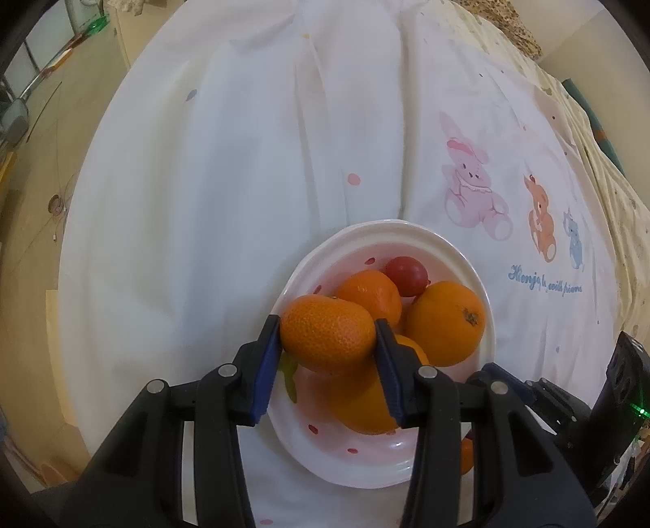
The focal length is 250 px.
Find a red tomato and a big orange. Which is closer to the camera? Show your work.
Red tomato: at (407, 272), depth ≈ 16.6 cm
Big orange: at (328, 334), depth ≈ 9.4 cm
Compare the depths: 9.4 < 16.6
Answer: big orange
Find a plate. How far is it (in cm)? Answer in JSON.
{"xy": [344, 457], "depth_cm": 13.1}
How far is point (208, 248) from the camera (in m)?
0.125
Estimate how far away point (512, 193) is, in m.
0.256
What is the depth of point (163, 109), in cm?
12.5
